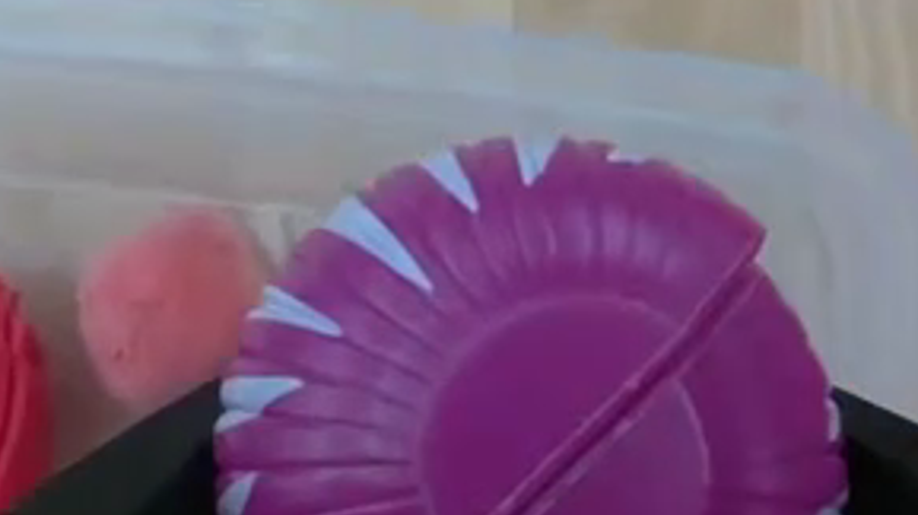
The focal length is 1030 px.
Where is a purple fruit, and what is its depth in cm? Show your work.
Position in the image: (532, 475)
Opposite edges: (223, 475), (843, 475)
Apparent size = 843 - 223 = 620 px
Real size: about 5.0 cm
Distance = focal length * real size / apparent size = 1030 * 5.0 / 620 = 8.3 cm
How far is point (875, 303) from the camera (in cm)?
17.0
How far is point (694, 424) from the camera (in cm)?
8.1
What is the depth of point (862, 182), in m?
0.170
